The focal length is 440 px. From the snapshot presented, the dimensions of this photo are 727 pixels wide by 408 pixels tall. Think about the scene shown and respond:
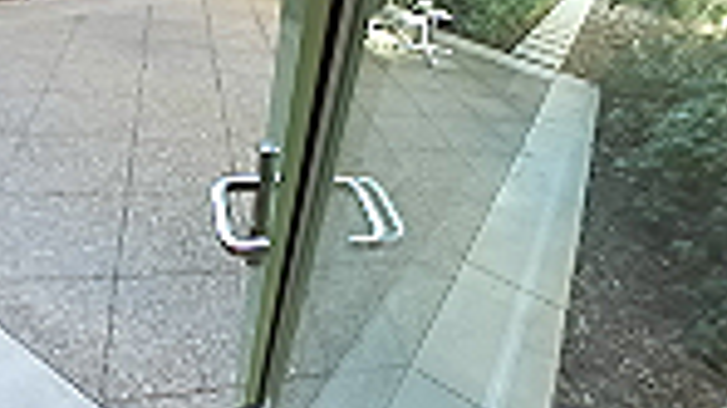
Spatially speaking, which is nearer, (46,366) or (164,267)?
(46,366)

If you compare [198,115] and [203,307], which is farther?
[198,115]

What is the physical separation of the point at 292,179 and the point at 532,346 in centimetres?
97.1

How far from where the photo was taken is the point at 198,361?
1.335 metres

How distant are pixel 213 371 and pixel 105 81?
58.31 inches

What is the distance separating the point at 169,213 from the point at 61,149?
522 millimetres

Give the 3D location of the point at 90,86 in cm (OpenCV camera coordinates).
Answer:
(-122.2, -53.0, 196.6)

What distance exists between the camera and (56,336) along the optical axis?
1.300 meters

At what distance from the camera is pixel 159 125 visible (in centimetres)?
194.3

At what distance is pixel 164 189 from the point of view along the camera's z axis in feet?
5.603

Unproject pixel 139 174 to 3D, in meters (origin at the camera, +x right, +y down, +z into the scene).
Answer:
(-0.876, -0.115, 1.718)

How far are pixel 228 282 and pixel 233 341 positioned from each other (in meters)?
0.268

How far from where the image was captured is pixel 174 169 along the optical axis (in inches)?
70.40

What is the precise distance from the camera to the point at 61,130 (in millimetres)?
1747

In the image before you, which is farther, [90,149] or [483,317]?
[90,149]

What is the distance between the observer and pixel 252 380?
876mm

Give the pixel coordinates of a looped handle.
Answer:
[228,213]

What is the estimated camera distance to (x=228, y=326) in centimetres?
139.7
